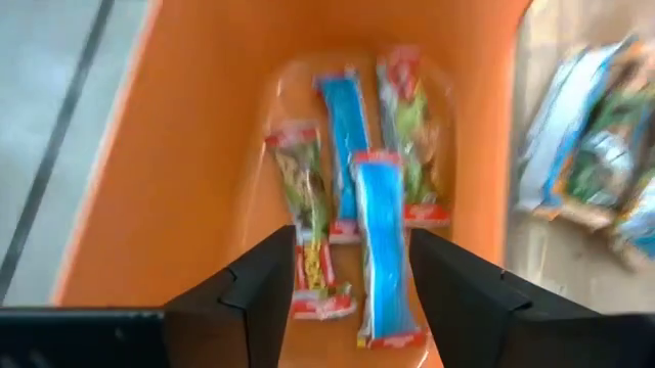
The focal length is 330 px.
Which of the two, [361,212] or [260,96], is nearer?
[361,212]

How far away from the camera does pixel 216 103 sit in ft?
0.743

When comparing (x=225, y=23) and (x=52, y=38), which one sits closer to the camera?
(x=225, y=23)

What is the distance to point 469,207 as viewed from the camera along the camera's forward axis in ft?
0.635

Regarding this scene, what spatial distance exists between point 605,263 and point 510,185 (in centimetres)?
7.8

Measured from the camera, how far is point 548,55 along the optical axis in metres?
0.262

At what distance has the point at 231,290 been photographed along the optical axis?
6.3 centimetres

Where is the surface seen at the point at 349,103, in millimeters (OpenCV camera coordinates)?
(14, -63, 248)

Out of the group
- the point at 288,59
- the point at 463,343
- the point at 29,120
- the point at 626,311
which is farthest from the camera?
the point at 29,120

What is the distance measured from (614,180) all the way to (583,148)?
2.6cm

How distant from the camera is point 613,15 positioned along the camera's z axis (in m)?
0.262

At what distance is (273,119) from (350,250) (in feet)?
0.411

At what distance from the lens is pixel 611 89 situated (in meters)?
0.221

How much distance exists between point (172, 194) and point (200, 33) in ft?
0.336

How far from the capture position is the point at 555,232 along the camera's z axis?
0.227m

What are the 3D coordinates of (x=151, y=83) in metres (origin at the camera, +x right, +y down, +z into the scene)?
(-0.096, -0.057, 0.178)

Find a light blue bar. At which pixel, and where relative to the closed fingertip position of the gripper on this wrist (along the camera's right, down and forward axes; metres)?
(383, 245), offset (0.022, 0.016, 0.091)

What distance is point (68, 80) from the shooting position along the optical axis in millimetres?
1481
